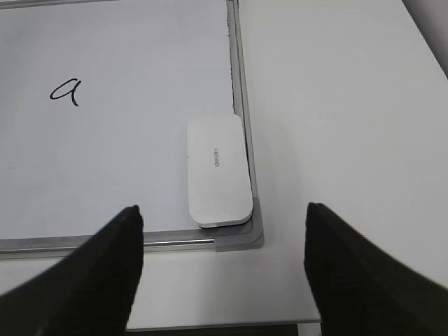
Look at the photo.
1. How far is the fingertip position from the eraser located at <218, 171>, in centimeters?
24.3
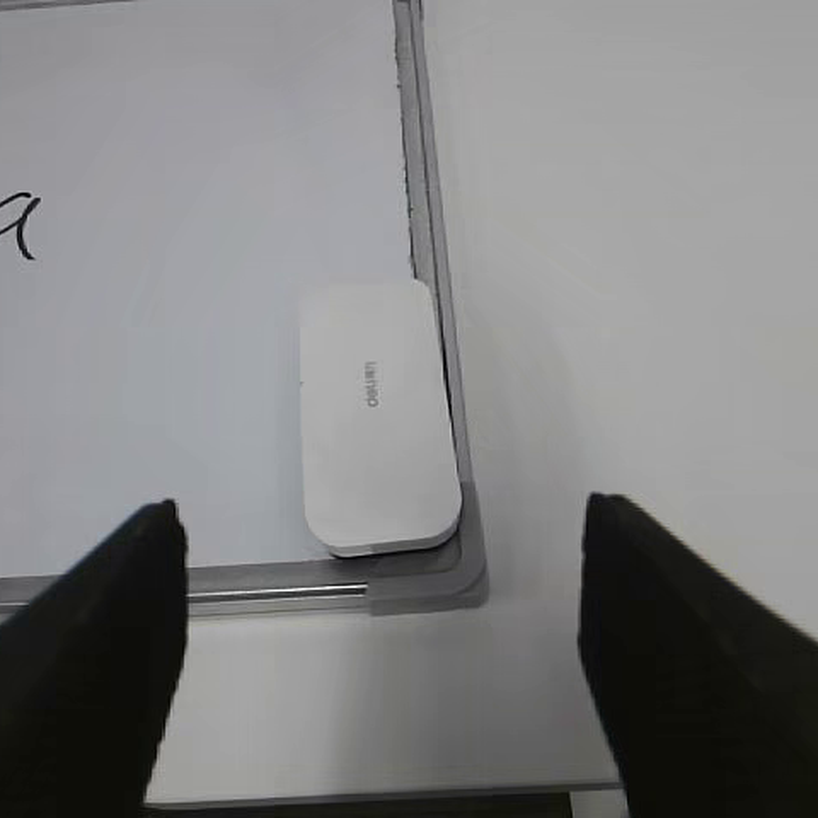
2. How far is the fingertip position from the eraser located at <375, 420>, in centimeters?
24.4
